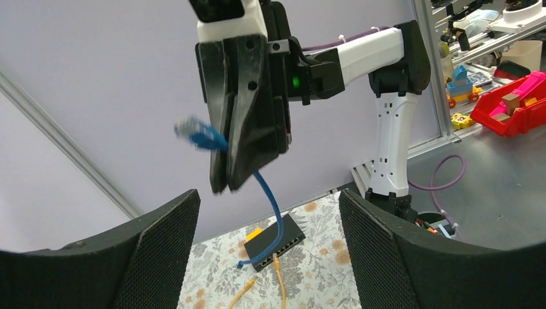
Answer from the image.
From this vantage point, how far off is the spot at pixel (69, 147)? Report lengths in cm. 81.5
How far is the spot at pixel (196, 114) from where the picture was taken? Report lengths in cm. 79.2
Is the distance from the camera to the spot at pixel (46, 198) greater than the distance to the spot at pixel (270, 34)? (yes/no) yes
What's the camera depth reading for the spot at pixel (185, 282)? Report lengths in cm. 82.7
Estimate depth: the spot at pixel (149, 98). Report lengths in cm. 76.5
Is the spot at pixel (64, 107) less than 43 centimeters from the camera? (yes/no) no
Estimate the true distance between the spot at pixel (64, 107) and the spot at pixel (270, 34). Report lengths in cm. 75.5
